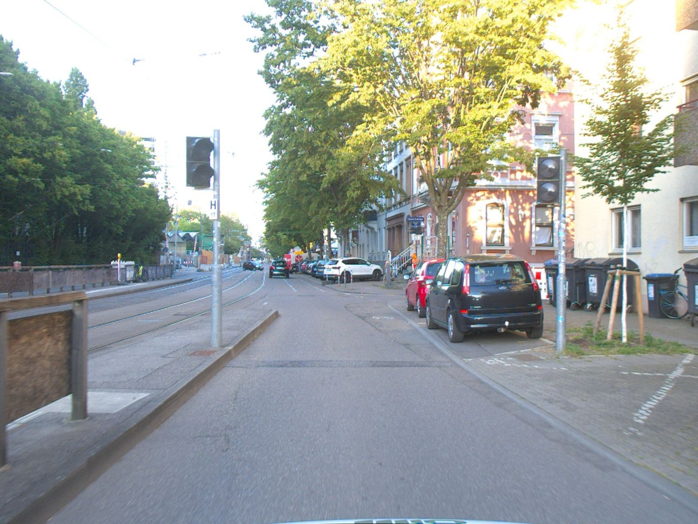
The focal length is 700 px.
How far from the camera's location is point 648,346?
11351 millimetres

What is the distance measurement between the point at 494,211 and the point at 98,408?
30344 millimetres

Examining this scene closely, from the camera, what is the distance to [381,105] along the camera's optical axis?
24797 mm

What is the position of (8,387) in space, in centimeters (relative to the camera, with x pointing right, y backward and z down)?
(-225, -476, 79)

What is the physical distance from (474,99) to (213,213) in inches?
569

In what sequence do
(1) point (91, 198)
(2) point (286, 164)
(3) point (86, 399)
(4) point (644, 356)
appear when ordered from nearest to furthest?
(3) point (86, 399) < (4) point (644, 356) < (2) point (286, 164) < (1) point (91, 198)

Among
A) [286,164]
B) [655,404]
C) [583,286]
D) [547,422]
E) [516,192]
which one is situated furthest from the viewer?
[286,164]

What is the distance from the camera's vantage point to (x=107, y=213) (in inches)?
2314

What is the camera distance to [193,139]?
35.6ft

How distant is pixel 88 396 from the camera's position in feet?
20.1

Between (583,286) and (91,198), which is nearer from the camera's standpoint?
(583,286)

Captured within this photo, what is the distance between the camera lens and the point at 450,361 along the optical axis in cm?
1095

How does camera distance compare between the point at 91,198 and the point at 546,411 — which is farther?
the point at 91,198

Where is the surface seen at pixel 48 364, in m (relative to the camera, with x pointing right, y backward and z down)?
(-2.31, -5.50, 0.75)

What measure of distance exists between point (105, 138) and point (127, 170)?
2921mm

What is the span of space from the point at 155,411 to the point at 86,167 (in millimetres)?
50189

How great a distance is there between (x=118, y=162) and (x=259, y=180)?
490 inches

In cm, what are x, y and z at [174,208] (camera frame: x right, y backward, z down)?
(-1841, -7523, -546)

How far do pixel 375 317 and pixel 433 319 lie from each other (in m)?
3.92

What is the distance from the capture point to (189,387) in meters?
7.84

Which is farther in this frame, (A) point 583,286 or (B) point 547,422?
(A) point 583,286

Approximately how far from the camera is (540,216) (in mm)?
35178

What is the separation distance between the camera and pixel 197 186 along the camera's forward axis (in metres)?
11.0
